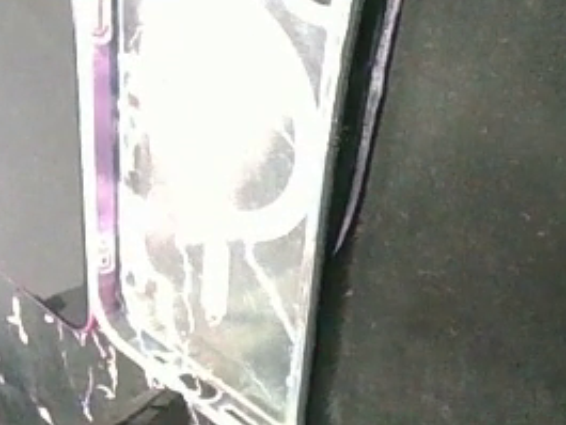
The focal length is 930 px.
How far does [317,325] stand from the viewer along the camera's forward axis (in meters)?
0.204

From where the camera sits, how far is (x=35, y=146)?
26.6 cm

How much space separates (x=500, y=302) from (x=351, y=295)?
3.7 cm

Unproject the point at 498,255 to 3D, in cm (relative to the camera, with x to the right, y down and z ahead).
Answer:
(3.9, 0.8, 16.4)

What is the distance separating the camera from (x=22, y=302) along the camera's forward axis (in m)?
0.309

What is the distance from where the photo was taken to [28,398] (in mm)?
328

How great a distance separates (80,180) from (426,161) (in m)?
0.114

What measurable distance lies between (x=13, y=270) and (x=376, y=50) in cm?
17.0

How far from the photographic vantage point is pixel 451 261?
6.80 inches

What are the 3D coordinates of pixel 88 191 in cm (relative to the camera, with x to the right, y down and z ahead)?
(-4.6, -0.5, 24.6)

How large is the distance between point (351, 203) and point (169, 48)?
0.193 ft

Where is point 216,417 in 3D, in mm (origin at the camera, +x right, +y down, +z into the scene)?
(-17, 54, 247)

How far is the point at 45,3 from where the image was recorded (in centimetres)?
23.6

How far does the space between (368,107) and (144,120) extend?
0.073 metres

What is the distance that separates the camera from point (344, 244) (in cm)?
19.1

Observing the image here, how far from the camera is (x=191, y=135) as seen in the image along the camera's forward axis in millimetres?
220

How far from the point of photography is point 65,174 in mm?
259

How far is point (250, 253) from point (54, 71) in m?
0.070
